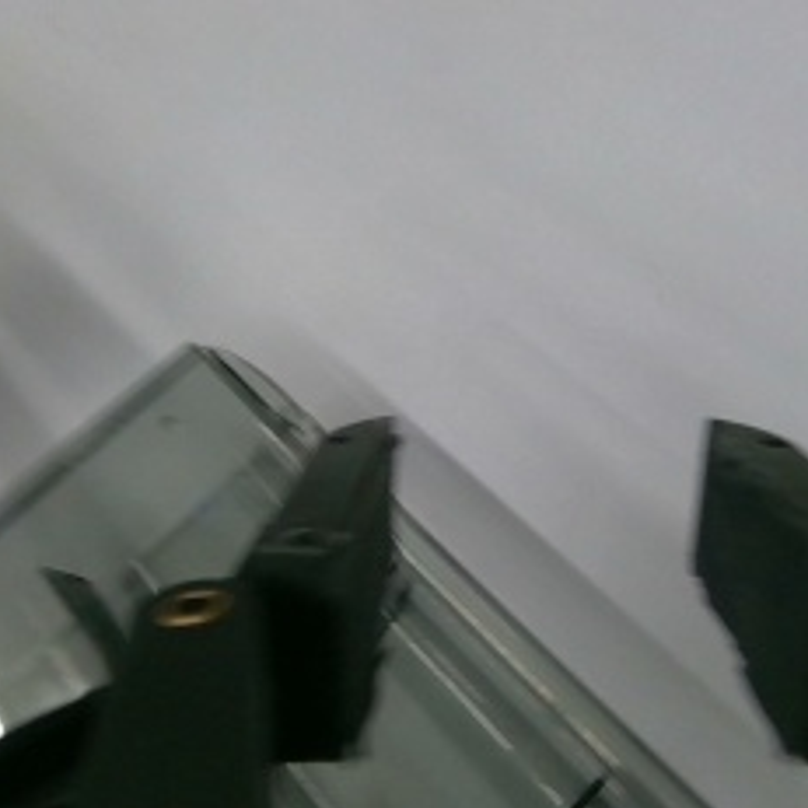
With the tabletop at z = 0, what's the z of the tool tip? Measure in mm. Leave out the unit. 78
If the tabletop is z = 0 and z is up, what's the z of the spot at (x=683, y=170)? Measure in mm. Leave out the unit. 0
